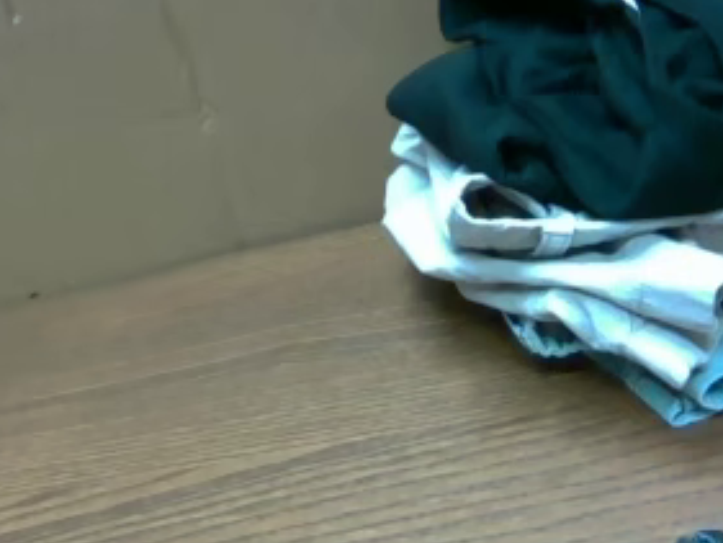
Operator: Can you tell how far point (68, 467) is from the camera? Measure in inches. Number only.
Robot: 17.4
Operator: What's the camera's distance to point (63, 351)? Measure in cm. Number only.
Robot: 56.7
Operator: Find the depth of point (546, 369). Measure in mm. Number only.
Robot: 429
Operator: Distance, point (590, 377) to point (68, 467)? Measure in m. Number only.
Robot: 0.276
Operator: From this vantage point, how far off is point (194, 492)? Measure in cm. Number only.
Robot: 40.2
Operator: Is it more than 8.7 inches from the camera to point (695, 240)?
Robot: yes
